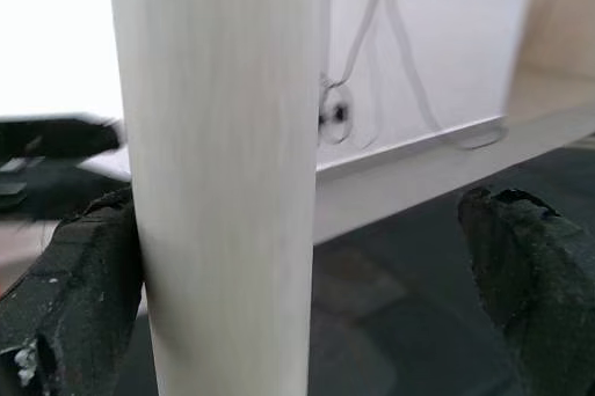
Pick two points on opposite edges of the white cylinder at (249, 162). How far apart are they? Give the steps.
Physical size ≈ 3.1 cm
Endpoints: (131, 162), (314, 162)
Size in pixels = 314 - 131 = 183 px
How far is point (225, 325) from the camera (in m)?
0.08
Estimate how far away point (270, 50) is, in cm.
6.7
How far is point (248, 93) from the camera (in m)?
0.07
